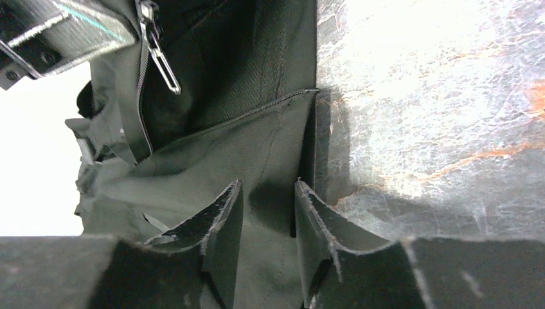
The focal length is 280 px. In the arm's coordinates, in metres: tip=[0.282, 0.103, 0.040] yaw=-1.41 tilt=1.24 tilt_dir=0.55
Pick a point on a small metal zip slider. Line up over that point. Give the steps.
Small metal zip slider: pixel (152, 30)
Spot straight below the gripper: (307, 188)
Error right in the picture ≈ -0.020 m
Error up in the picture ≈ 0.076 m
Picture right, in the arm's axes = (cos(yaw), sin(yaw)) = (cos(-1.41), sin(-1.41)) = (0.160, -0.987)
Picture up, in the arm's axes = (-sin(yaw), cos(yaw)) = (0.987, 0.160)
Move = error right · picture right + error up · picture up = -0.020 · (0.160, -0.987) + 0.076 · (0.987, 0.160) = (0.072, 0.032) m
Goal = tip + move = (0.282, 0.103) + (0.072, 0.032) = (0.354, 0.135) m
Distance to move = √(0.072² + 0.032²) = 0.079 m
Lined up already (within 0.02 m)? 0.079 ≥ 0.02, so no
